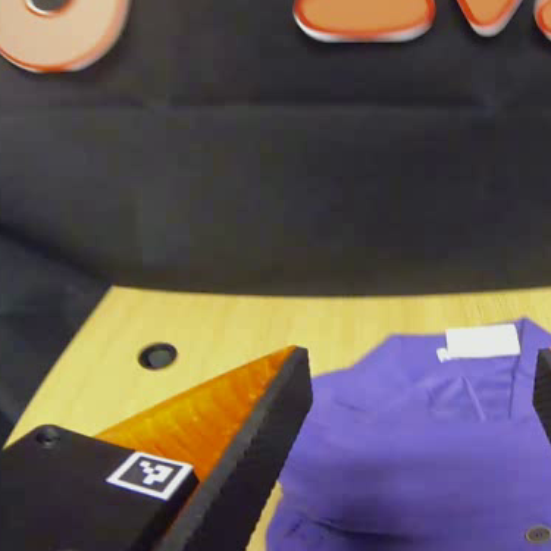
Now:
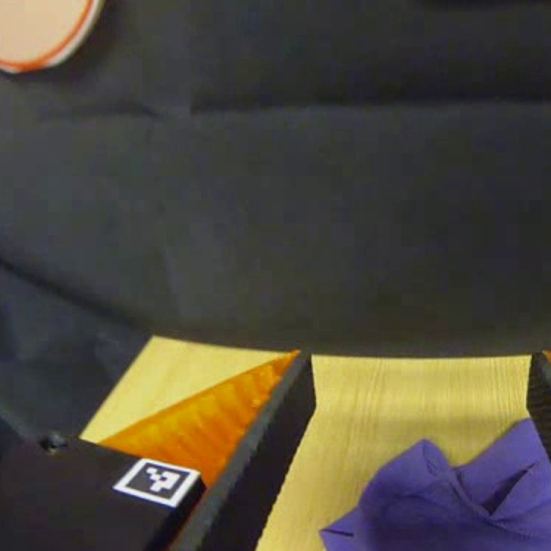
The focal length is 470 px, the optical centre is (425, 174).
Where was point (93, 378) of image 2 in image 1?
[56, 328]
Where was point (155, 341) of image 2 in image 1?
[114, 291]
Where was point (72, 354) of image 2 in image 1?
[43, 309]
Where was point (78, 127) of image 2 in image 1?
[85, 116]
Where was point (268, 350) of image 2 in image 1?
[208, 295]
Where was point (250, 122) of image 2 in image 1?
[206, 117]
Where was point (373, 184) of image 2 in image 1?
[280, 157]
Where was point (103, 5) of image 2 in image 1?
[117, 39]
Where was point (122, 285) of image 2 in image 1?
[101, 238]
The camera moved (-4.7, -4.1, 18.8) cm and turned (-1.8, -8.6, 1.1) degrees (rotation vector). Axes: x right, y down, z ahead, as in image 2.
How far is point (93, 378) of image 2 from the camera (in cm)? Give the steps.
In image 1: (56, 328)
Lens distortion: too large to triangulate
Depth by eye ≈ 51.2 cm
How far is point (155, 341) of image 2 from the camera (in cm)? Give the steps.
In image 1: (114, 291)
Lens distortion: too large to triangulate
Depth by eye ≈ 47.9 cm
